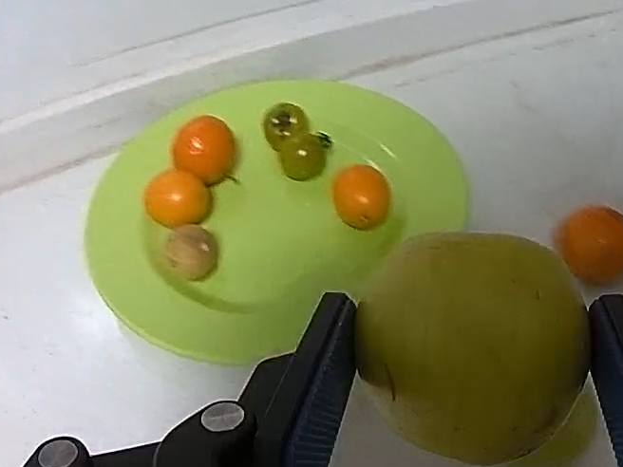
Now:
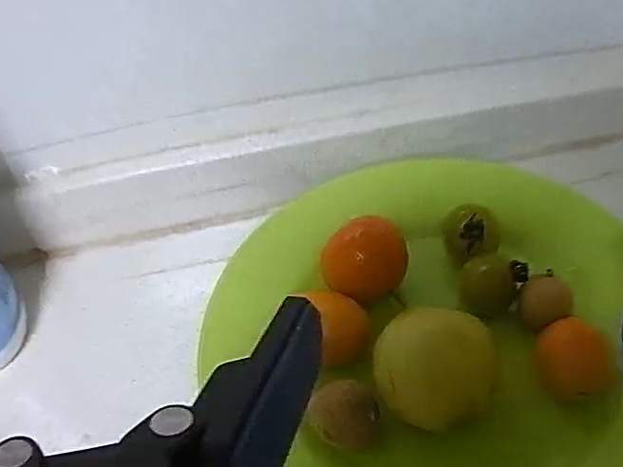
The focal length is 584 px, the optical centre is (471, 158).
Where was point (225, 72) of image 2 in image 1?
[97, 31]
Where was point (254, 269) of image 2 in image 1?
[125, 172]
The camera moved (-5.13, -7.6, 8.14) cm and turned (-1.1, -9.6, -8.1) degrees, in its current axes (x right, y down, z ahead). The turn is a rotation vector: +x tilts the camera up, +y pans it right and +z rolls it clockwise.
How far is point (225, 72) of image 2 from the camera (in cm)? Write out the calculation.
Match in image 1: (97, 31)
Lens distortion: too large to triangulate
Estimated depth ~ 26.9 cm
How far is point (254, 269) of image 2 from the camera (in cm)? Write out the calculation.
Match in image 1: (125, 172)
Lens distortion: too large to triangulate
Estimated depth ~ 26.0 cm
